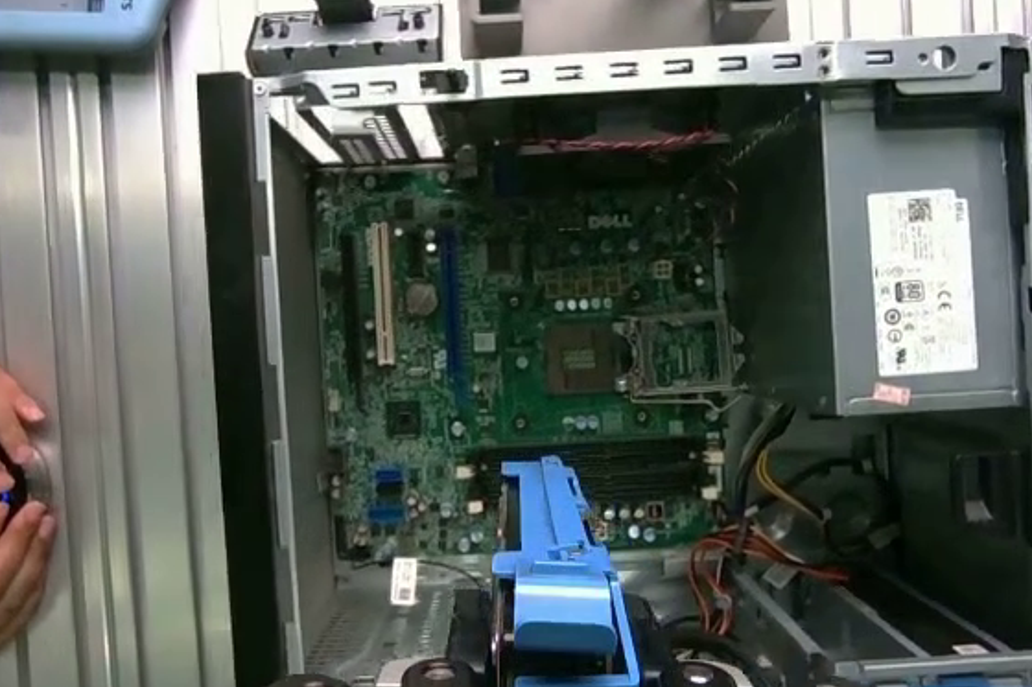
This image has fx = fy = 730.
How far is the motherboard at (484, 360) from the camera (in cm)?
44.1
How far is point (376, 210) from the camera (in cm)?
44.8
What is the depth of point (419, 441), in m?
0.45
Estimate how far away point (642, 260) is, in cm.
44.8
